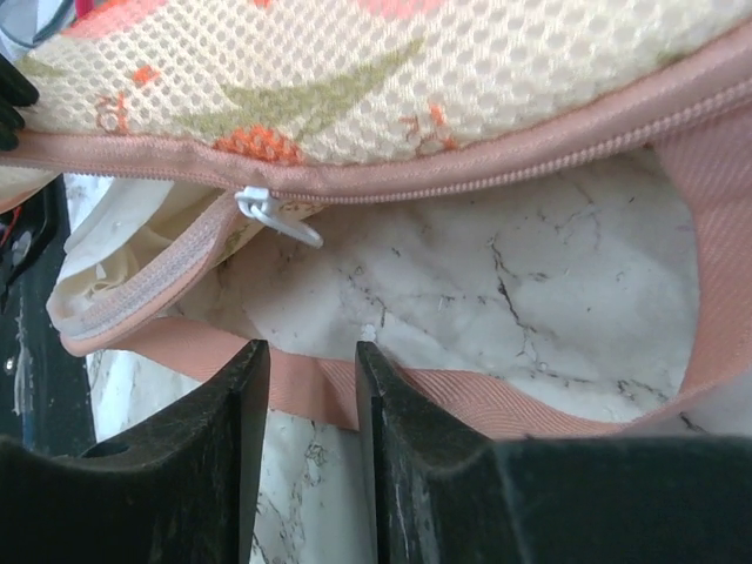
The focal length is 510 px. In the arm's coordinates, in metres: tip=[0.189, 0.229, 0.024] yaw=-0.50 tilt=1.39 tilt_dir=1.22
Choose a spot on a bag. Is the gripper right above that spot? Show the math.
Bag: at (302, 106)
Where the gripper would land: (344, 361)
Offset right in the picture ~ 0.047 m, after correcting for the viewing angle (in raw pixels, the point is left of the landing spot)
Offset up in the picture ~ 0.021 m
Picture right, in the arm's axes = (cos(yaw), sin(yaw)) = (cos(-0.50), sin(-0.50)) = (0.878, -0.479)
Picture up, in the arm's axes = (-sin(yaw), cos(yaw)) = (0.479, 0.878)
Move = offset right * picture right + offset up * picture up = 0.047 * (0.878, -0.479) + 0.021 * (0.479, 0.878) = (0.051, -0.004) m
Goal = tip + move = (0.189, 0.229) + (0.051, -0.004) = (0.240, 0.225) m
Distance to move = sqrt(0.051**2 + (-0.004)**2) = 0.051 m
Lined up (within 0.02 m)? 0.051 >= 0.02, so no
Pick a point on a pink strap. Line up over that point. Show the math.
Pink strap: at (745, 165)
Where the gripper would land: (344, 361)
Offset right in the picture ~ 0.106 m
Offset up in the picture ~ 0.004 m
Picture right, in the arm's axes = (cos(yaw), sin(yaw)) = (cos(-0.50), sin(-0.50)) = (0.878, -0.479)
Picture up, in the arm's axes = (-sin(yaw), cos(yaw)) = (0.479, 0.878)
Move = offset right * picture right + offset up * picture up = 0.106 * (0.878, -0.479) + 0.004 * (0.479, 0.878) = (0.095, -0.047) m
Goal = tip + move = (0.189, 0.229) + (0.095, -0.047) = (0.284, 0.182) m
Distance to move = sqrt(0.095**2 + (-0.047)**2) = 0.106 m
Already lined up (within 0.02 m)? 0.106 >= 0.02, so no
